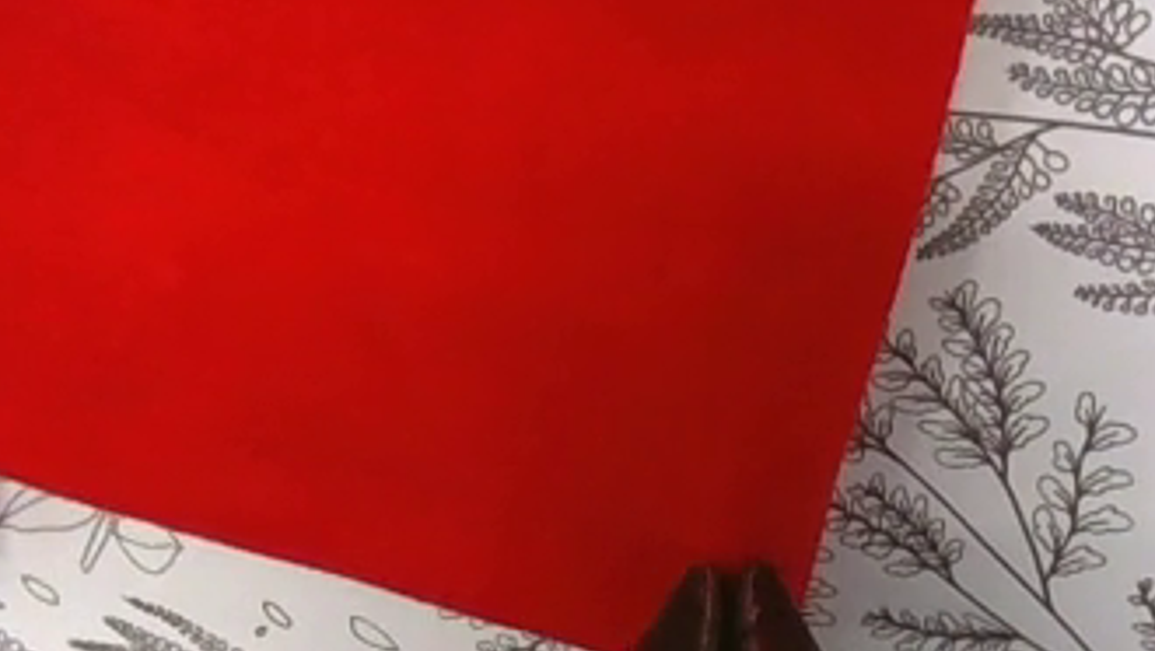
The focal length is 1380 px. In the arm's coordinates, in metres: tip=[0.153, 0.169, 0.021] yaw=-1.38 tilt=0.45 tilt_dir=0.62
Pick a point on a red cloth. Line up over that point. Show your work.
Red cloth: at (379, 75)
Where the gripper would land: (743, 563)
Offset right in the picture ≈ -0.037 m
Offset up in the picture ≈ 0.054 m
Picture right, in the arm's axes = (cos(yaw), sin(yaw)) = (cos(-1.38), sin(-1.38)) = (0.190, -0.982)
Picture up, in the arm's axes = (-sin(yaw), cos(yaw)) = (0.982, 0.190)
Move = offset right × picture right + offset up × picture up = -0.037 × (0.190, -0.982) + 0.054 × (0.982, 0.190) = (0.046, 0.047) m
Target = tip + move = (0.153, 0.169) + (0.046, 0.047) = (0.199, 0.216) m
Length of the move = √(0.046² + 0.047²) = 0.066 m
Lined up to begin with (within 0.02 m)? 0.066 ≥ 0.02, so no
